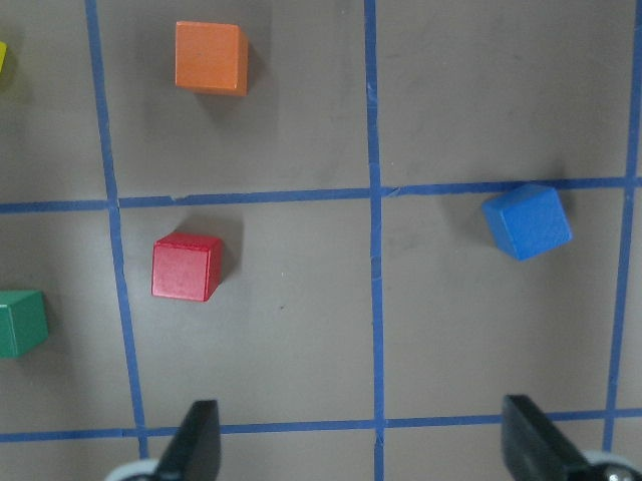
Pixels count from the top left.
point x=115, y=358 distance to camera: 463 millimetres.
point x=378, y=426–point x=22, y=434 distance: 368 millimetres.
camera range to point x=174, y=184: 431 millimetres.
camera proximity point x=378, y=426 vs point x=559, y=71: Point x=559, y=71.
